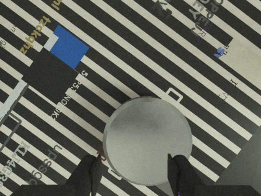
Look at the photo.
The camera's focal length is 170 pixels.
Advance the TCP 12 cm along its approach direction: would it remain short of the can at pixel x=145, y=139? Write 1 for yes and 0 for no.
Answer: 0
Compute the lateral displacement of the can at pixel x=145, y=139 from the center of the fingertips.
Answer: 11 mm right
